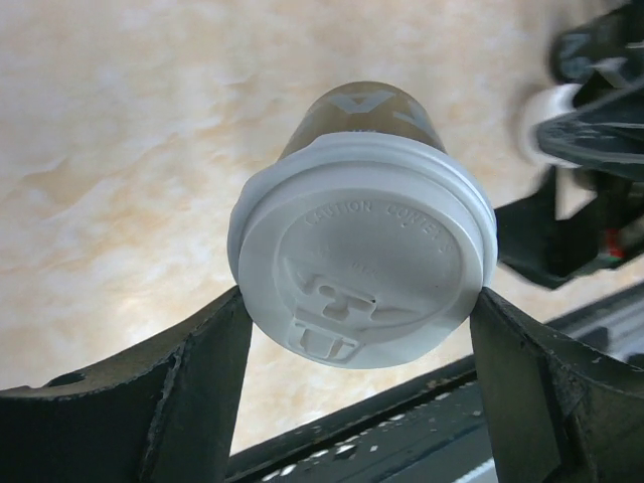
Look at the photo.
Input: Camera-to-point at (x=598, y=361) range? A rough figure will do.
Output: 8 cm
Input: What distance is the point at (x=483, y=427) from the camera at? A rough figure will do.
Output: 52 cm
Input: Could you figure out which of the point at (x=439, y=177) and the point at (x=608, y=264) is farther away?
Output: the point at (x=608, y=264)
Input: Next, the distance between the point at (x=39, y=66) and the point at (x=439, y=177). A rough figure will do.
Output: 29 cm
